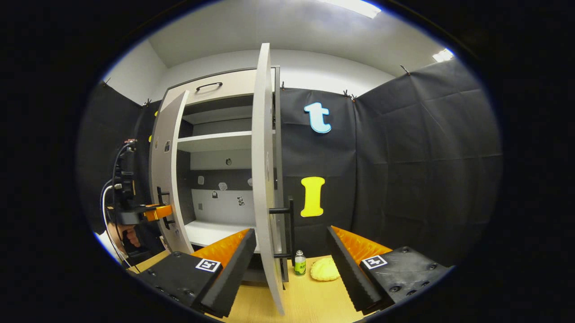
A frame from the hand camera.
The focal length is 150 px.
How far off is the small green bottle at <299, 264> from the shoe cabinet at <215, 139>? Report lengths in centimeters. ~63 cm
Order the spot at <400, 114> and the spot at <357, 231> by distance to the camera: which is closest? the spot at <400, 114>
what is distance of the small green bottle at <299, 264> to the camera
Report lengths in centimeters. It's 47 cm away.
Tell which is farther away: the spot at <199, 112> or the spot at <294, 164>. It's the spot at <294, 164>.
